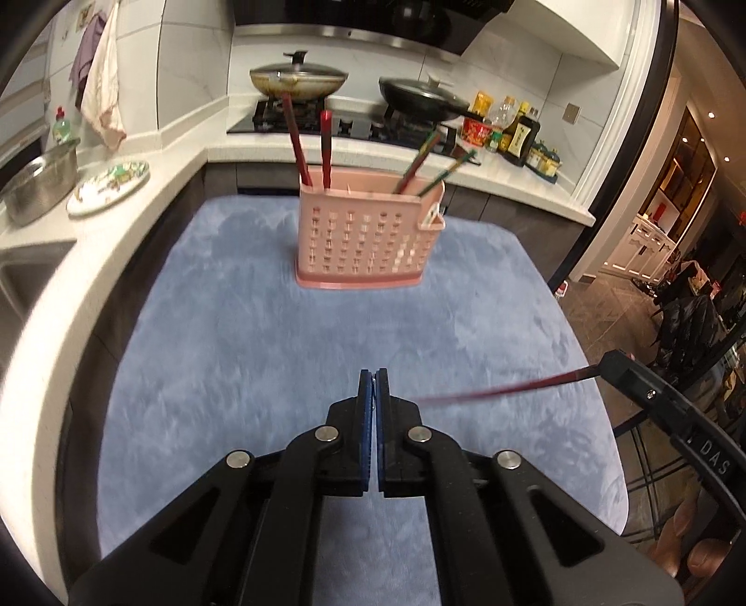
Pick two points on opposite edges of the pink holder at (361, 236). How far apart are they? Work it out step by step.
Actual size ≈ 15.9 cm
Edge pixels: (368, 288), (374, 171)
Apparent size = sqrt((374 - 368)^2 + (288 - 171)^2) = 117 px
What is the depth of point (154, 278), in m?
0.410
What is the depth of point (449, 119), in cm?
79.0
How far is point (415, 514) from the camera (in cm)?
21.8
